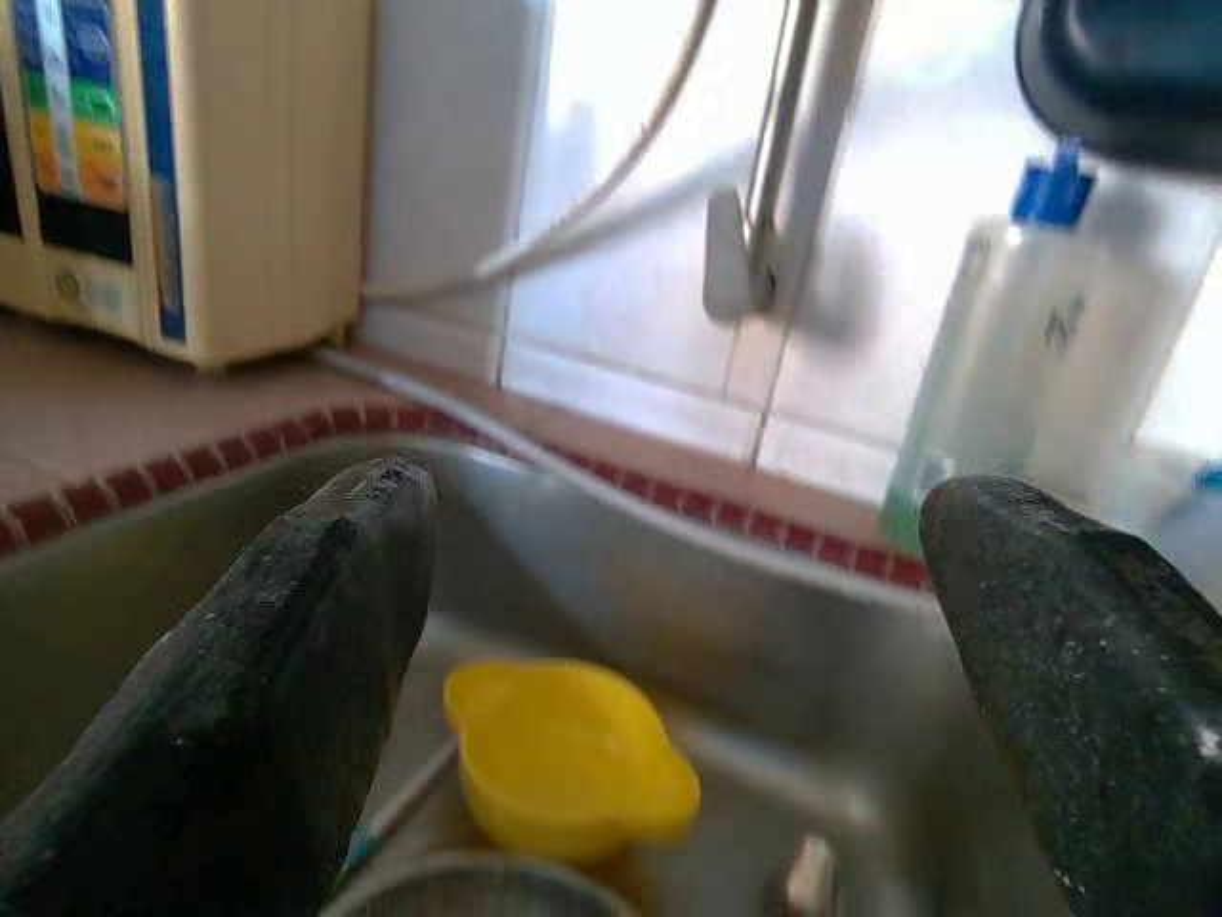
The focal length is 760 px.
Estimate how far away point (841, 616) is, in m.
0.396
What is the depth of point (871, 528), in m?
0.446
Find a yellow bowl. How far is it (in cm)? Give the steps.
Position in the image: (562, 763)
Edges: (460, 780), (664, 730)
Size in the image = sqrt((664 - 460)^2 + (780 - 730)^2) = 210 px
Physical size: about 11.1 cm
Distance from the camera = focal length * physical size / size in the image = 760 * 11.1 / 210 = 40.2 cm
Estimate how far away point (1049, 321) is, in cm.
36.4
